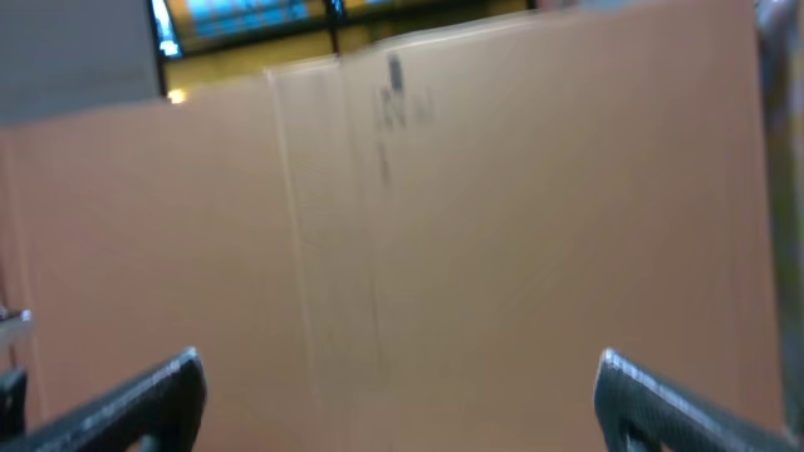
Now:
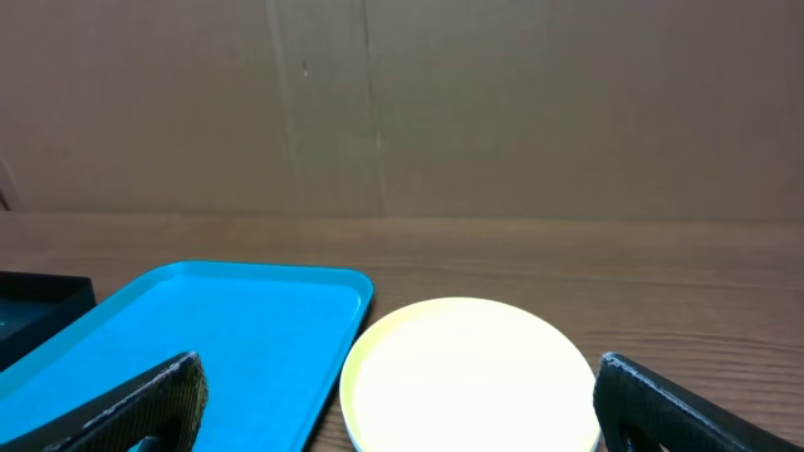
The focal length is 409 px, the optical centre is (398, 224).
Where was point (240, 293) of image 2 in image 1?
out of view
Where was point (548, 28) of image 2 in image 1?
[507, 319]
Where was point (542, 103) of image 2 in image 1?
[512, 369]
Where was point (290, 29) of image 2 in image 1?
[320, 322]
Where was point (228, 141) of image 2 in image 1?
[263, 405]
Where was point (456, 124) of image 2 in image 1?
[450, 386]
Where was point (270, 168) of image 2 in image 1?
[299, 427]
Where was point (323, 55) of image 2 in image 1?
[345, 340]
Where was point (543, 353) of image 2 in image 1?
out of view
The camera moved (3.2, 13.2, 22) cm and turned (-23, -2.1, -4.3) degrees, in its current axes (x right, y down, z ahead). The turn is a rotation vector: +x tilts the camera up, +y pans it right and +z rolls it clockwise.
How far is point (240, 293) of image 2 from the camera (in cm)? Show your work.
In image 1: out of view, so can't triangulate
Depth by eye: about 47.4 cm
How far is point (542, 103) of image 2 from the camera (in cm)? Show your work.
In image 1: (512, 369)
Lens distortion: small
Corrected for the turn = (512, 369) rotated by (23, 2.1, 4.3) degrees = (516, 208)
Disparity in y = 208 - 103 = 105 px
Pixels from centre = 208 - 224 = -16 px
Depth = (focal length * move down - pixels from centre * move ahead) / disparity = (409 * 13.2 - (-16) * 22) / 105 = (5398.8 - (-352)) / 105 = 5750.8 / 105 = 54.8 cm
